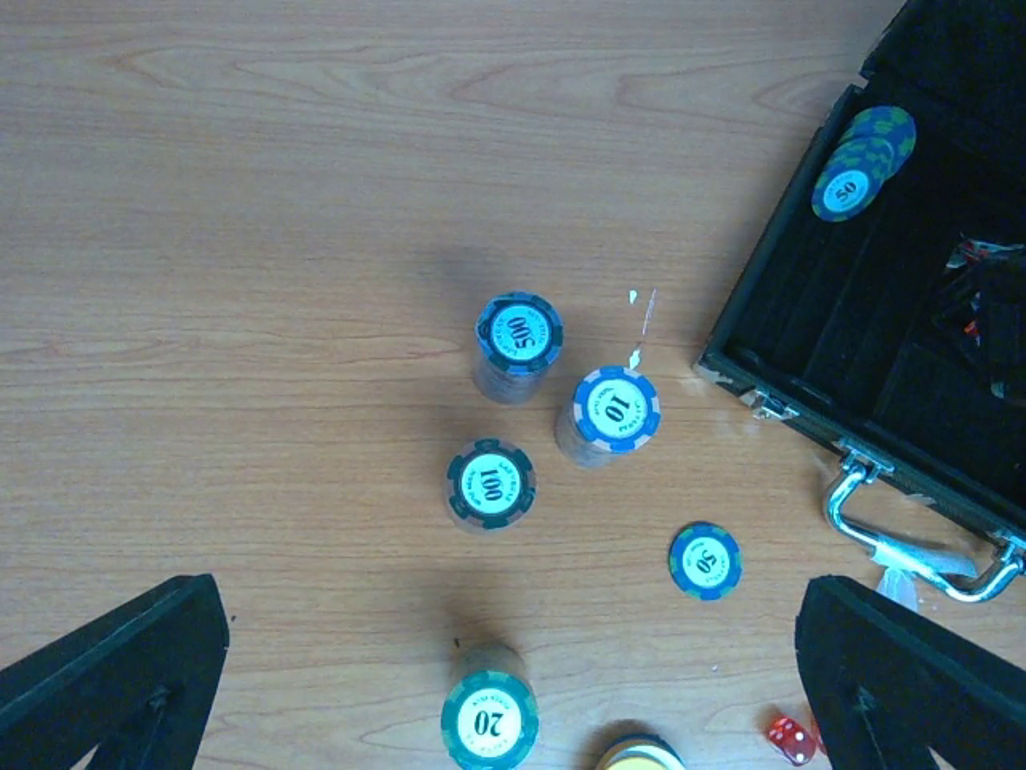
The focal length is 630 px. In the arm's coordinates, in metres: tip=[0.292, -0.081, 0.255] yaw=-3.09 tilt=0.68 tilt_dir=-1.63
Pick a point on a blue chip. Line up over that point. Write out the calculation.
Blue chip: at (707, 565)
Going straight down, the gripper lands at: (471, 565)
Gap right in the image ≈ 0.127 m
Gap up in the image ≈ -0.001 m
Image right, in the arm's axes = (cos(yaw), sin(yaw)) = (cos(-3.09), sin(-3.09)) = (-0.999, -0.052)
Image up, in the arm's axes = (-sin(yaw), cos(yaw)) = (0.052, -0.999)
Move = gap right × image right + gap up × image up = 0.127 × (-0.999, -0.052) + (-0.001) × (0.052, -0.999) = (-0.127, -0.006) m
Target = tip + move = (0.292, -0.081) + (-0.127, -0.006) = (0.165, -0.087) m
Distance to move = √((-0.127)² + (-0.006)²) = 0.127 m
Lined up before moving (within 0.02 m)? 0.127 ≥ 0.02, so no
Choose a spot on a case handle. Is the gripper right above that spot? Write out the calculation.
Case handle: at (860, 469)
Going straight down, the gripper lands at: (471, 565)
Gap right in the image ≈ 0.206 m
Gap up in the image ≈ 0.049 m
Image right, in the arm's axes = (cos(yaw), sin(yaw)) = (cos(-3.09), sin(-3.09)) = (-0.999, -0.052)
Image up, in the arm's axes = (-sin(yaw), cos(yaw)) = (0.052, -0.999)
Move = gap right × image right + gap up × image up = 0.206 × (-0.999, -0.052) + 0.049 × (0.052, -0.999) = (-0.203, -0.060) m
Target = tip + move = (0.292, -0.081) + (-0.203, -0.060) = (0.089, -0.141) m
Distance to move = √((-0.203)² + (-0.060)²) = 0.212 m
Lined up (within 0.02 m)? 0.212 ≥ 0.02, so no
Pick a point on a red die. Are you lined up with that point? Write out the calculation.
Red die: at (786, 733)
Going straight down, the gripper lands at: (471, 565)
Gap right in the image ≈ 0.164 m
Gap up in the image ≈ -0.085 m
Image right, in the arm's axes = (cos(yaw), sin(yaw)) = (cos(-3.09), sin(-3.09)) = (-0.999, -0.052)
Image up, in the arm's axes = (-sin(yaw), cos(yaw)) = (0.052, -0.999)
Move = gap right × image right + gap up × image up = 0.164 × (-0.999, -0.052) + (-0.085) × (0.052, -0.999) = (-0.168, 0.076) m
Target = tip + move = (0.292, -0.081) + (-0.168, 0.076) = (0.124, -0.005) m
Distance to move = √((-0.168)² + 0.076²) = 0.184 m
Lined up (within 0.02 m)? 0.184 ≥ 0.02, so no
